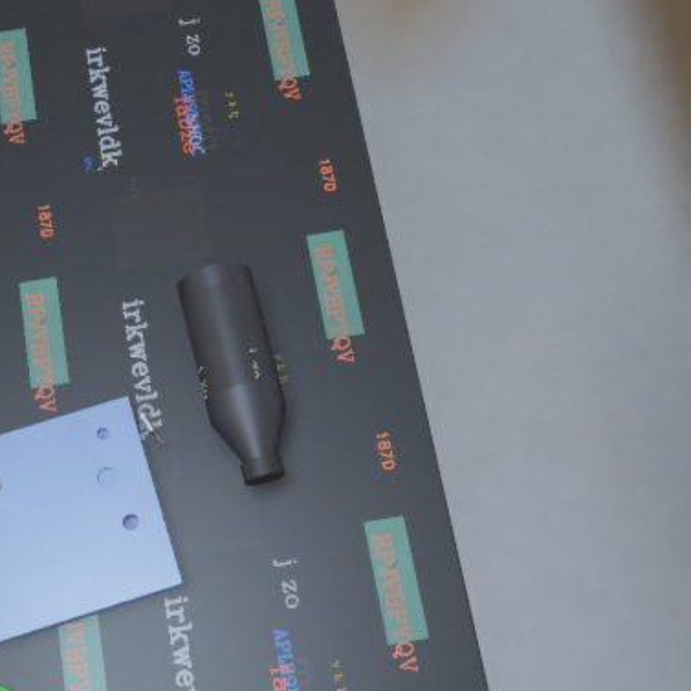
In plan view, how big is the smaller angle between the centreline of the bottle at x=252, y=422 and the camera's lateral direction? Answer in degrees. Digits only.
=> 75
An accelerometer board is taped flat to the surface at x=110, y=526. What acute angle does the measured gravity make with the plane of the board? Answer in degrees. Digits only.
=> 90
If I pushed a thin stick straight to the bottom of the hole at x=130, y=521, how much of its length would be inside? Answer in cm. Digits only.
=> 1.4
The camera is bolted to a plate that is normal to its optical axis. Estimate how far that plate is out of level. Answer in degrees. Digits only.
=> 18
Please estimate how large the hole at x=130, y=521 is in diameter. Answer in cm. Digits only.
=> 1.2
